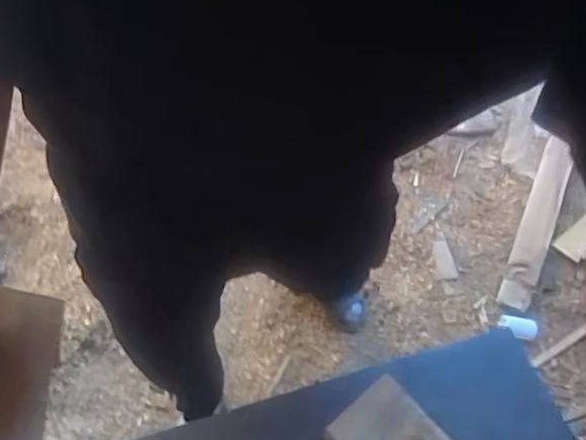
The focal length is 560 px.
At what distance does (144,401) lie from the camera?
1.314m

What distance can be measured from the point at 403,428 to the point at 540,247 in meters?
1.250

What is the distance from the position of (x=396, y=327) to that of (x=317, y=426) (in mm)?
954

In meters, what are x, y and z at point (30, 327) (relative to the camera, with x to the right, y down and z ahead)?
(-0.208, 0.085, 0.427)

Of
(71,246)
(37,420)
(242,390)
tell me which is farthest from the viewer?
(71,246)

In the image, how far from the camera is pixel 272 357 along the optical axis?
1.394m

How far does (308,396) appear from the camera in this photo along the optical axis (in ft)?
1.910

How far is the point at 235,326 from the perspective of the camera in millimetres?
1447

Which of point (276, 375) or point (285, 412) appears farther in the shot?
point (276, 375)

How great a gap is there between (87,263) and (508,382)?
0.481 m

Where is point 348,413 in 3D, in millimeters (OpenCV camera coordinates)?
(54, 192, 560)

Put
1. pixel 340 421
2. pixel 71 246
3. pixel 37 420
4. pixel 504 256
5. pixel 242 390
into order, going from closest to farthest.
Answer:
1. pixel 37 420
2. pixel 340 421
3. pixel 242 390
4. pixel 71 246
5. pixel 504 256

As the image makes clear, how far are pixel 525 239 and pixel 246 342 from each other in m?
0.866

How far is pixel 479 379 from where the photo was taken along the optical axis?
2.133 ft

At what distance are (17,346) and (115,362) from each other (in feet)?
3.272

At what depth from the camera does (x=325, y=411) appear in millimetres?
567

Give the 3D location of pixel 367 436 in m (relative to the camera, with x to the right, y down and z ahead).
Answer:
(0.071, 0.210, 0.548)

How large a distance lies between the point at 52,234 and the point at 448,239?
111.9 cm

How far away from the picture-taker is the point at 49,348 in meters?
0.430

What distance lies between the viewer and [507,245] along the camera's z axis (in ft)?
5.573

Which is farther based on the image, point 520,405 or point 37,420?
point 520,405

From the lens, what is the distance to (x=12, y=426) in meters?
0.376

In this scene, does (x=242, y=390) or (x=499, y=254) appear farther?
(x=499, y=254)
